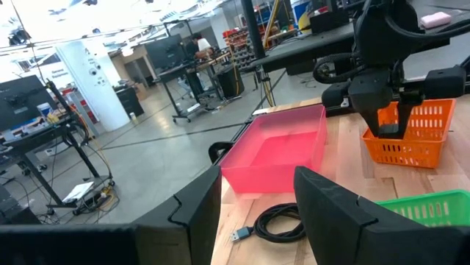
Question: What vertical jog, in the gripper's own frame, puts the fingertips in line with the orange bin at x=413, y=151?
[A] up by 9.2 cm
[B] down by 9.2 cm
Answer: B

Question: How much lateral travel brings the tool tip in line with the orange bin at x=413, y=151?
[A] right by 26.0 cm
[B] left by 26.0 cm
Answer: A

